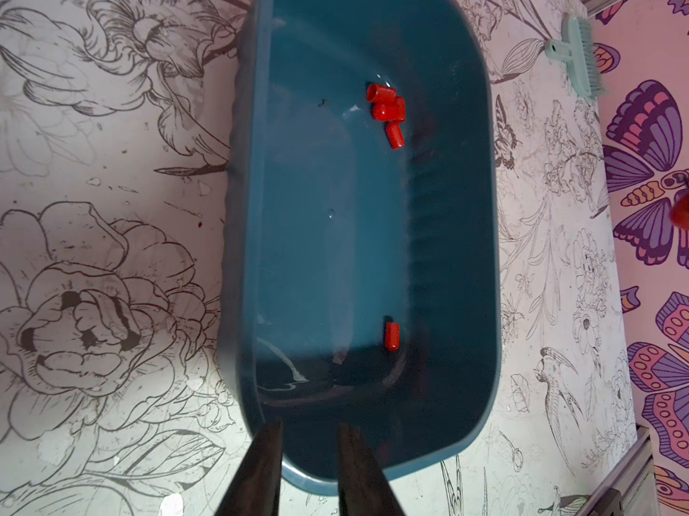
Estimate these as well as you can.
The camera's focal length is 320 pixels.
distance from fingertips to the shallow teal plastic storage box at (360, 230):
0.146 m
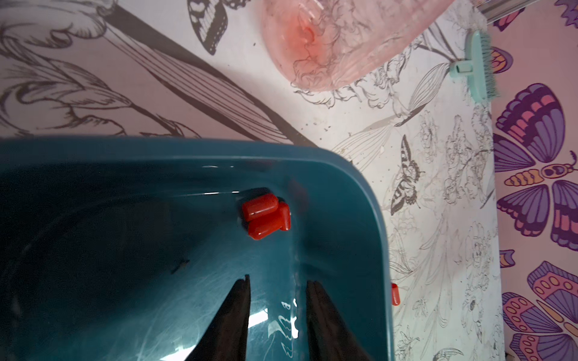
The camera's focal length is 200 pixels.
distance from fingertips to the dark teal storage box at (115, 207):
0.084 m
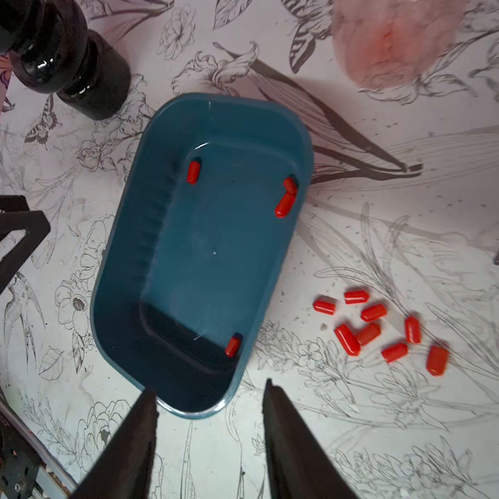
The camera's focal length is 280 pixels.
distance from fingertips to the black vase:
0.356 m
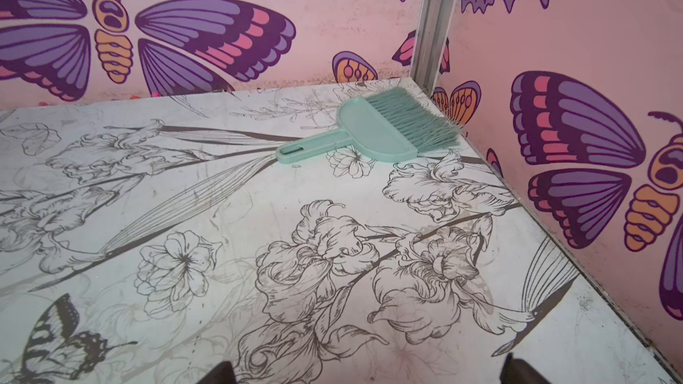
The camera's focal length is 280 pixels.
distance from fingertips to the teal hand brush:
0.274 m
